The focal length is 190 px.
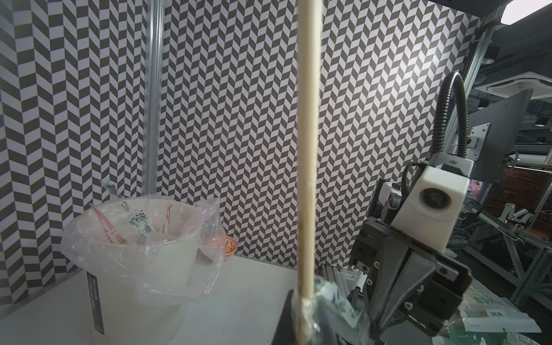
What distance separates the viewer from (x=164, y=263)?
318mm

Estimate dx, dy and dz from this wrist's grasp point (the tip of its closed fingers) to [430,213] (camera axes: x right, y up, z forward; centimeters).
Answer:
(11.9, 2.9, 7.2)

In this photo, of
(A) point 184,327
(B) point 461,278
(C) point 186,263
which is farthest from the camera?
(A) point 184,327

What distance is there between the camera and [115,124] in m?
0.541

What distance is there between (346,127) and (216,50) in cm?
47.6

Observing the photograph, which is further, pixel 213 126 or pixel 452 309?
pixel 213 126

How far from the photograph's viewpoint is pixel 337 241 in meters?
0.759

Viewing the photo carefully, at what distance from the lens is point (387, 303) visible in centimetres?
14.7

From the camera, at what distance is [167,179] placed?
0.716m

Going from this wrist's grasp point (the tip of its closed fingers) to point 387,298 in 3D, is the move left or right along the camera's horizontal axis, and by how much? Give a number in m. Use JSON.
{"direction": "right", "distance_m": 0.072}

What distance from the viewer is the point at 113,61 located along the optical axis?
0.492 m

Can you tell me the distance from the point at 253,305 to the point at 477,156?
0.802m

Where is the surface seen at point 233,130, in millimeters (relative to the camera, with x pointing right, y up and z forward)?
(-206, 180, 668)

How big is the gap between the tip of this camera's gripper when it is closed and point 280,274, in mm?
647

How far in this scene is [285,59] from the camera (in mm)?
612

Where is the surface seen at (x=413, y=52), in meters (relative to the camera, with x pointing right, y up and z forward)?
(0.372, 0.389, 0.599)

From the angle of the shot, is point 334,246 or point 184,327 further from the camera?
point 334,246

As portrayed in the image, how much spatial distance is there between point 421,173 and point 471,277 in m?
0.097

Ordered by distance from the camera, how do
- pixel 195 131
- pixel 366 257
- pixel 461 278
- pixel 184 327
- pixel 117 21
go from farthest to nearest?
pixel 195 131
pixel 117 21
pixel 184 327
pixel 366 257
pixel 461 278

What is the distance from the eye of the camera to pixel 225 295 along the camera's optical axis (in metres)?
0.552

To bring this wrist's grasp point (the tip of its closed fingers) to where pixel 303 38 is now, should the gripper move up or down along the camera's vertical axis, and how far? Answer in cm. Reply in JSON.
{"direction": "up", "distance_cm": 8.6}

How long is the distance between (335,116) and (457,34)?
0.415m

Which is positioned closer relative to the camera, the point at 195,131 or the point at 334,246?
the point at 195,131

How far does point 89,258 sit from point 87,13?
489 millimetres

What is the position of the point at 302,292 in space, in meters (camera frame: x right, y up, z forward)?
(0.003, -0.035, 0.068)

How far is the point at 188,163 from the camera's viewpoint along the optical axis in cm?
70.0

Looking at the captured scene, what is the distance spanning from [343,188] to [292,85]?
376 millimetres
